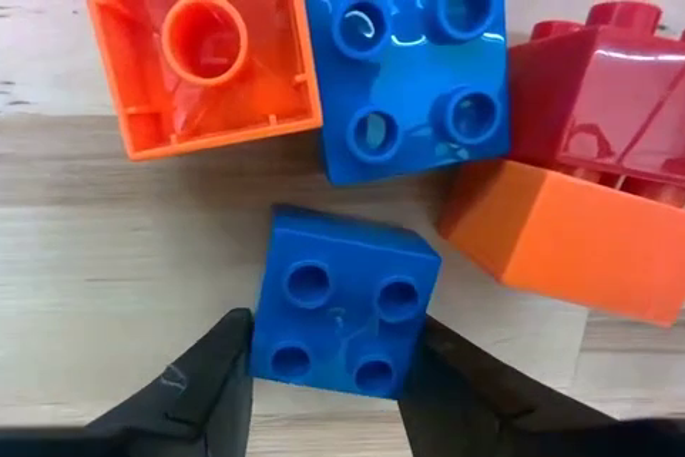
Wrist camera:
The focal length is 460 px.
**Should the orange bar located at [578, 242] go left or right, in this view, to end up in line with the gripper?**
Left.

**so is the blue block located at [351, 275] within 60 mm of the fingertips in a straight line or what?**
Yes.

